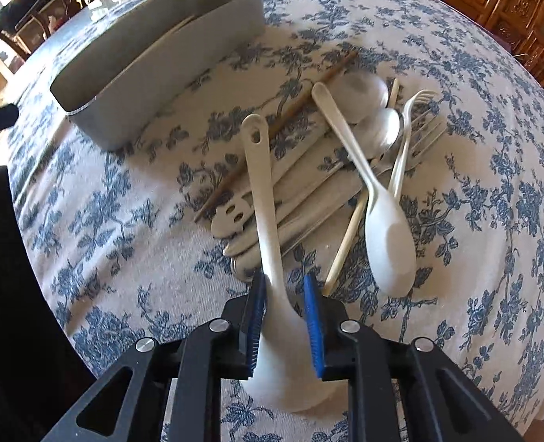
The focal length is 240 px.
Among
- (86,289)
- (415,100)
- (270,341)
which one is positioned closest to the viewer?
(270,341)

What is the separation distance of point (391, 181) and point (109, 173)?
0.665ft

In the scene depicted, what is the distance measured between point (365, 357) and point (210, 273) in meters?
0.097

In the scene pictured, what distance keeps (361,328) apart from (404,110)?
0.511 feet

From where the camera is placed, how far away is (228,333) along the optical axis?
0.250ft

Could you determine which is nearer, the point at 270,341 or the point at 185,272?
the point at 270,341

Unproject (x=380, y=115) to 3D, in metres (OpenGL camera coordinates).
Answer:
(0.074, 0.073, -0.145)

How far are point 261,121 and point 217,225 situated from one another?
0.069 meters

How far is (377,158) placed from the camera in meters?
0.146

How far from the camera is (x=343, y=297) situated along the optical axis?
128 mm

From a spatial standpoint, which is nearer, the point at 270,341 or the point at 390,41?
the point at 270,341

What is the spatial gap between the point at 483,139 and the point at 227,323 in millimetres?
257

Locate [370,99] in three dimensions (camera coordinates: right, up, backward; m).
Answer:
(0.071, 0.089, -0.150)

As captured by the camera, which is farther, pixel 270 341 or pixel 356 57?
pixel 356 57

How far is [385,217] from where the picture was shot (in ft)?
0.392

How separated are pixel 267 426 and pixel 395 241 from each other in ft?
0.436

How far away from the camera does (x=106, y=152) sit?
0.532ft

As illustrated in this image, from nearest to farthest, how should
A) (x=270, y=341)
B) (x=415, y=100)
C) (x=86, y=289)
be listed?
(x=270, y=341), (x=86, y=289), (x=415, y=100)

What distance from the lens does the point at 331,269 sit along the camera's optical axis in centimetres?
13.0

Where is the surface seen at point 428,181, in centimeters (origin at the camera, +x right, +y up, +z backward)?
(11.1, 2.8, -14.5)

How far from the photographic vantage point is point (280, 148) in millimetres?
154

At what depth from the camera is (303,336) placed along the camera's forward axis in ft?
0.360

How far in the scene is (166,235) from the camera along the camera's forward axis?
5.53 inches
